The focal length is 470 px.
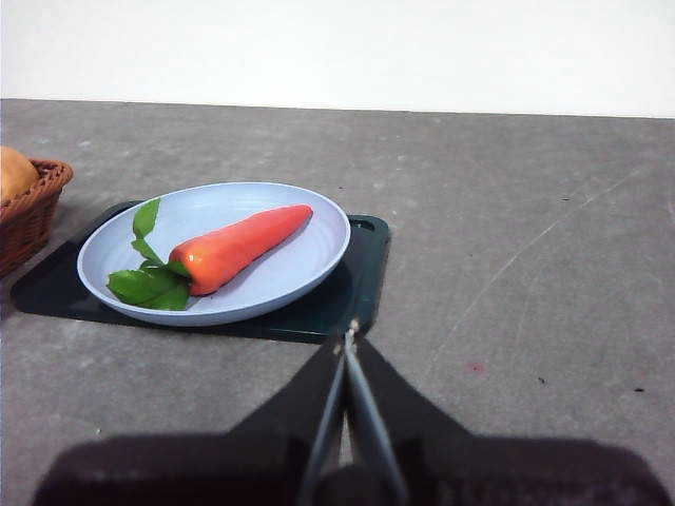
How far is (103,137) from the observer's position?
666 millimetres

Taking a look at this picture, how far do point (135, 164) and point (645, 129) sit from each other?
67.3cm

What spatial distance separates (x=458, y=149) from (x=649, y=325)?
343mm

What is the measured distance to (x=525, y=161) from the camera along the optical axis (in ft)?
1.838

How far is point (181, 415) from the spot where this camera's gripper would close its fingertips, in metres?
0.177

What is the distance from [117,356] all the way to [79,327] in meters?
0.047

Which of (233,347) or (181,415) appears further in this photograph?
(233,347)

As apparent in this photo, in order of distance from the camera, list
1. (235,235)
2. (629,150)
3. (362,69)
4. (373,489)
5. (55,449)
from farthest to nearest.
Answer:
(362,69) → (629,150) → (235,235) → (55,449) → (373,489)

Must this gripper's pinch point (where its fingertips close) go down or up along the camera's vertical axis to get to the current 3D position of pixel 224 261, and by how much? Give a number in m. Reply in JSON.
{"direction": "up", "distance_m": 0.022}

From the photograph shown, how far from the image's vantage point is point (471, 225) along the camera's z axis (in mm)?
436

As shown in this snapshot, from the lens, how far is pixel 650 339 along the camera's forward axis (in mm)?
305

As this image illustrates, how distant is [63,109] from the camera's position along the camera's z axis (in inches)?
31.22

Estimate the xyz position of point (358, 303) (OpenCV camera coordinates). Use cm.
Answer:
(0.9, 3.6, 33.3)

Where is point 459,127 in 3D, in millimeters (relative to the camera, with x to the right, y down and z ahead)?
(162, -178, 679)

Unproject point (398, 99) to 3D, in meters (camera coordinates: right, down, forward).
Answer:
(0.082, -0.238, 0.745)

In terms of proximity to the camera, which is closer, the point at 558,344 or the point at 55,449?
the point at 55,449

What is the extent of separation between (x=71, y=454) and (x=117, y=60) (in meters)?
0.884

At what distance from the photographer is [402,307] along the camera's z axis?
1.109 feet

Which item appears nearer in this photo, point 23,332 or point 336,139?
point 23,332

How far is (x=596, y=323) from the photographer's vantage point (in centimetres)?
32.0

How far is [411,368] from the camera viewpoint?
0.947ft

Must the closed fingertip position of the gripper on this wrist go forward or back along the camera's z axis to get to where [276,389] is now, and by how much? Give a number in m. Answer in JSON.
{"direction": "forward", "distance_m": 0.154}

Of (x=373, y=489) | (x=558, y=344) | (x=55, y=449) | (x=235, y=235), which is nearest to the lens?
(x=373, y=489)

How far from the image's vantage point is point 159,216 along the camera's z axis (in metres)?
0.413

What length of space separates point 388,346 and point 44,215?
0.306 metres

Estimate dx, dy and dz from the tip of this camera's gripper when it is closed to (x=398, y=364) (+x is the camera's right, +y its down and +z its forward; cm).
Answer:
(3.1, 4.0, 16.9)

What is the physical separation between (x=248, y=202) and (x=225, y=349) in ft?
0.553
